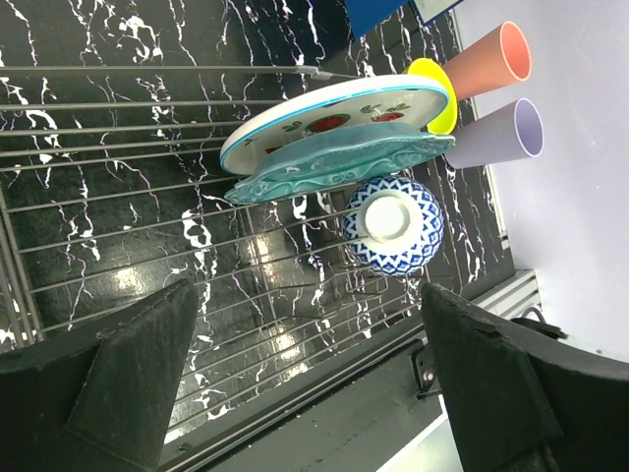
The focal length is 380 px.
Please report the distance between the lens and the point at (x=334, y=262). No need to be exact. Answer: 48 centimetres
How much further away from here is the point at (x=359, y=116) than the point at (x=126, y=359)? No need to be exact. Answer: 25 centimetres
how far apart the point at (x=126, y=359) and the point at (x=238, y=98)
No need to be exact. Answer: 38 centimetres
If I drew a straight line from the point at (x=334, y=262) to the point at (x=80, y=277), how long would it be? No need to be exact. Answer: 27 centimetres
